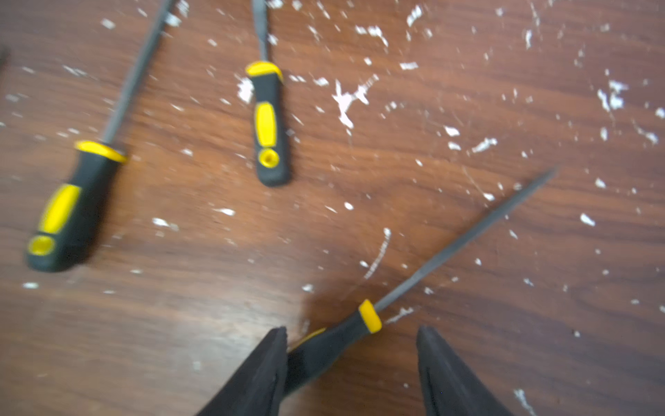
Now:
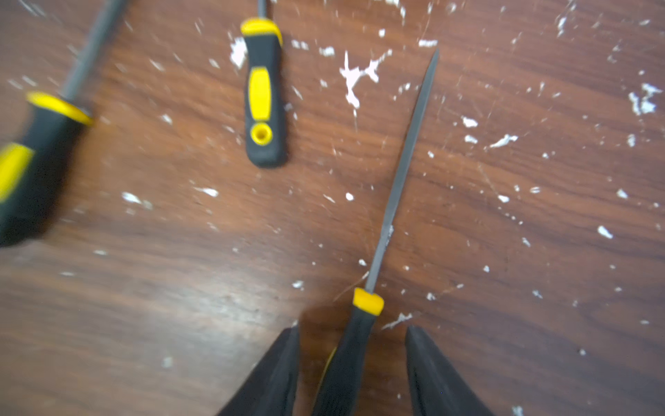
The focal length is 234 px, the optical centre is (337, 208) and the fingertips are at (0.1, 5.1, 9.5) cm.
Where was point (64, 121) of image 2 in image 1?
[104, 161]
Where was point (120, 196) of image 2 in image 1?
[150, 221]
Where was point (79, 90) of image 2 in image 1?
[115, 135]
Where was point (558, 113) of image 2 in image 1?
[533, 115]
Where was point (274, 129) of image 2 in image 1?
[280, 153]
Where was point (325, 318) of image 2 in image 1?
[333, 317]
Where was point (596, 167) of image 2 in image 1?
[573, 161]
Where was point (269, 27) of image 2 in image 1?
[270, 68]
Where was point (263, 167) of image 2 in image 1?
[271, 187]
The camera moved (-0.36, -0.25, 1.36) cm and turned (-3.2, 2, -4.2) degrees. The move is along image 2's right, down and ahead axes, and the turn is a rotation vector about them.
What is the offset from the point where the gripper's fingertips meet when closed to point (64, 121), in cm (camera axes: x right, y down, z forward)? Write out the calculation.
In image 1: (104, 161)
Lens distortion: small
With the camera's turn undone = (104, 161) rotated by (3.2, -2, 4.2) degrees = (88, 127)
Shift in x = 88 - 64 = 24 px
Pixels from centre = 88 - 337 = -249 px
Depth = (focal length * move right - pixels from centre * move ahead) / shift = (234 * (-0.36) - (-249) * 1.36) / 24 = (-84.24 - (-338.64)) / 24 = 254.4 / 24 = 10.6 cm
Right of the camera ≈ -12.4 cm
Down from the camera ≈ -3.7 cm
From the fingertips = (right, down, depth) - fingertips = (-12.4, -3.7, 10.6) - (0.1, 5.1, 9.5) = (-12.5, -8.8, 1.1) cm
Between the fingers? no
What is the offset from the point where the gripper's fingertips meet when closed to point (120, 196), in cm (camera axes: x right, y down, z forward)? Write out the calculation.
In image 1: (150, 221)
Lens distortion: small, but non-square pixels can throw off triangulation
Estimated depth ≈ 10.8 cm
Right of the camera = (x - centre x) * depth / focal length = (120 - 337) * 10.8 / 234 = -10.0 cm
Down from the camera = (y - centre y) * depth / focal length = (196 - 208) * 10.8 / 234 = -0.6 cm
From the fingertips = (right, down, depth) - fingertips = (-10.0, -0.6, 10.8) - (0.1, 5.1, 9.5) = (-10.1, -5.7, 1.3) cm
Between the fingers? no
